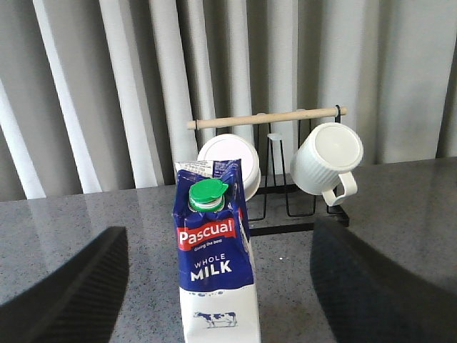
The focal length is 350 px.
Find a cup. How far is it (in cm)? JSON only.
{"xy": [323, 163], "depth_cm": 46.2}
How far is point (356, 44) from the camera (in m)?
0.629
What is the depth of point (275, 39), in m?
0.619
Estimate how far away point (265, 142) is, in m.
0.672
